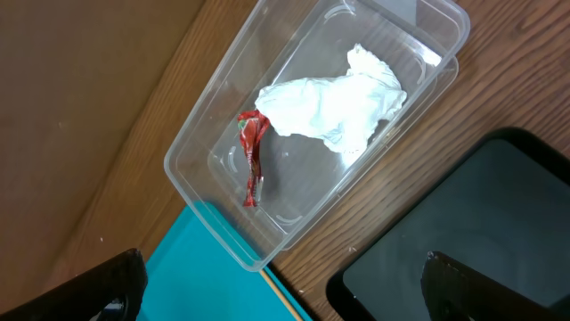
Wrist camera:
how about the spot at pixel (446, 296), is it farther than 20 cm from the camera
no
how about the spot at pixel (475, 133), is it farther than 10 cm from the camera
yes
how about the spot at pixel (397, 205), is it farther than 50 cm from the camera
no
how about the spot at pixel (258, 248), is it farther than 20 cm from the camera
yes
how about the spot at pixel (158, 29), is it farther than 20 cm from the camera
yes
